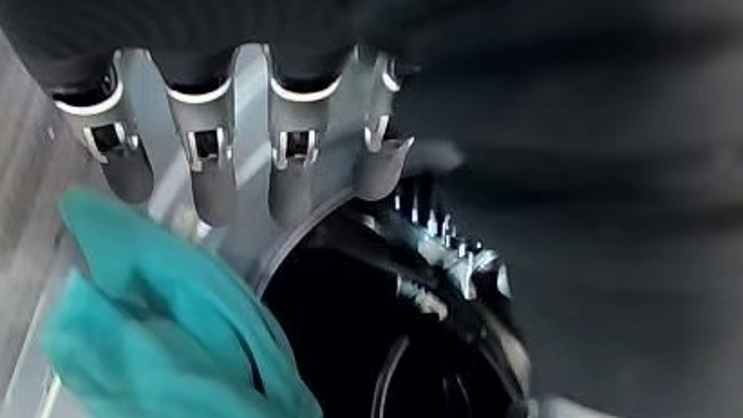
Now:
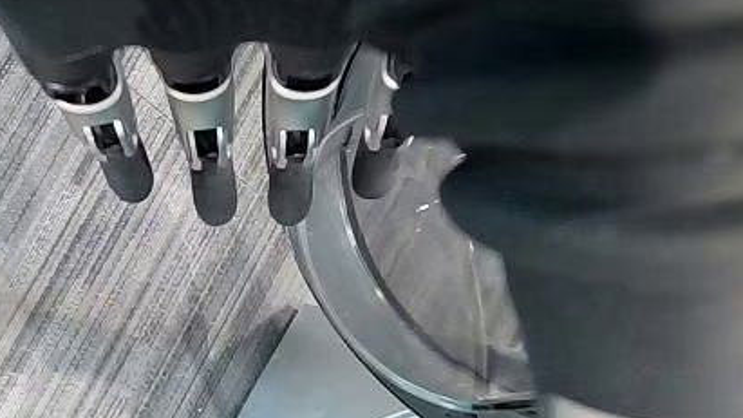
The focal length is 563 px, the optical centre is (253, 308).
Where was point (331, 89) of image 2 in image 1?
on the gripper
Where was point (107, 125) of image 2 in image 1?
on the gripper
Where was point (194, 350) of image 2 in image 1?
hidden
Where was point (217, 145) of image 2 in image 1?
on the gripper
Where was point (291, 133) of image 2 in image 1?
on the gripper
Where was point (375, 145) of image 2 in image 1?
on the gripper
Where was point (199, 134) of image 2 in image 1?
on the gripper
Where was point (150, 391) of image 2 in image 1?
out of view
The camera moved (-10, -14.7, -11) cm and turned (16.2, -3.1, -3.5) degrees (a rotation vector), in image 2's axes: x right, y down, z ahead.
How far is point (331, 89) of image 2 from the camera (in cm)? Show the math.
Same point in image 1: it moves with the camera, so can't triangulate
Depth by eye ≈ 11.6 cm
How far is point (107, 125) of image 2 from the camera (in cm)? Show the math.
Same point in image 1: it moves with the camera, so can't triangulate
Depth by eye ≈ 14.4 cm
